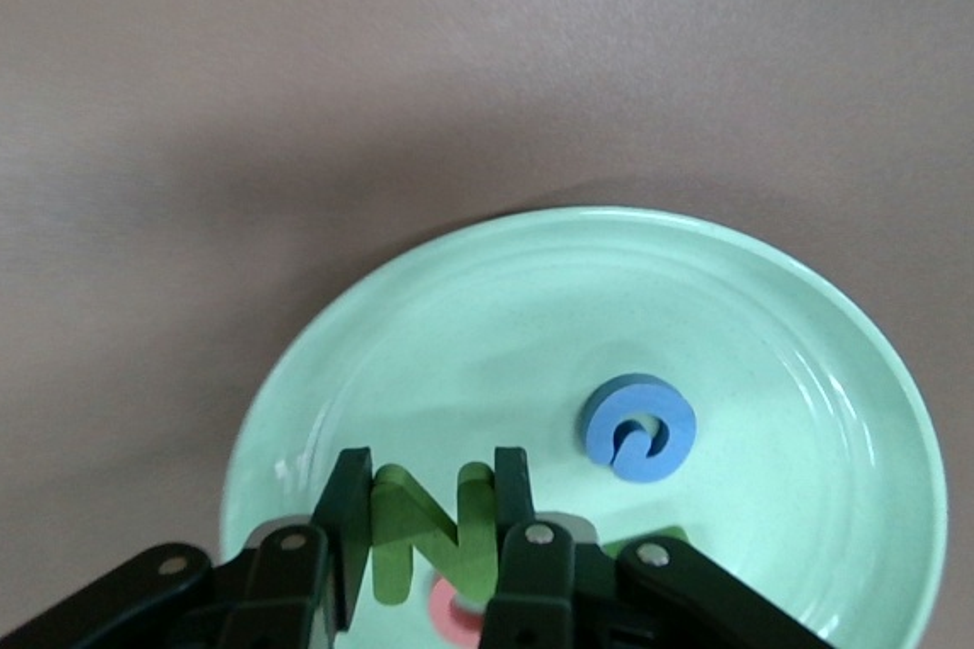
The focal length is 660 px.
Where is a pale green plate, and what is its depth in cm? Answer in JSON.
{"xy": [473, 347], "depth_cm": 19.1}
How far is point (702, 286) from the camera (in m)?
0.183
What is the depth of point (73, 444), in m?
0.202
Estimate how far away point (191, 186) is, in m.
0.185
